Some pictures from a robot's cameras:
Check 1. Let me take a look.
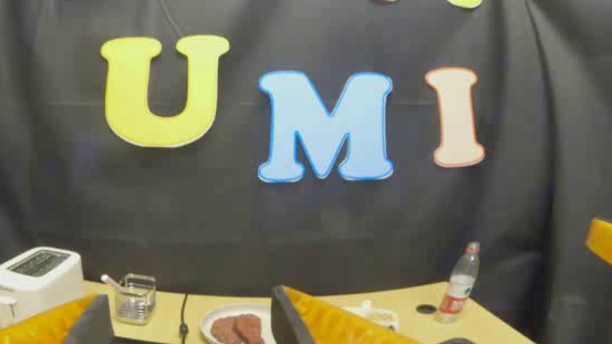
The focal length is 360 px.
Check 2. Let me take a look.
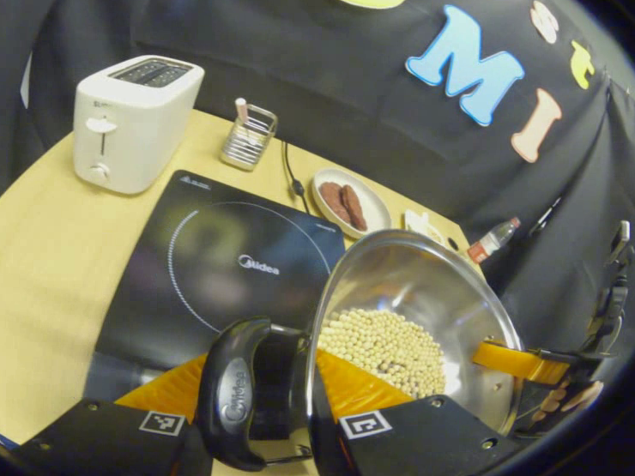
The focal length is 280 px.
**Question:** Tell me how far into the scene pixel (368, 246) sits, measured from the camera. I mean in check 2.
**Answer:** approx. 21.0 centimeters

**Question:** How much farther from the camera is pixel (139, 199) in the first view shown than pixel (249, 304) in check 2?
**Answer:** 58.3 centimeters

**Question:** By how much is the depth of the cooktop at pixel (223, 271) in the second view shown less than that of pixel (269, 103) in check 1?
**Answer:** 63.0 centimeters

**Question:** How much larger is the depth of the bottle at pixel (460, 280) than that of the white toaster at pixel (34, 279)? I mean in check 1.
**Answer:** approx. 25.8 centimeters

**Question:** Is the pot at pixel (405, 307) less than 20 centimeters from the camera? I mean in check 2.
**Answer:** nope

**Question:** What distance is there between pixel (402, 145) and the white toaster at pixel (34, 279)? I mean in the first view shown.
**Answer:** approx. 96.4 centimeters

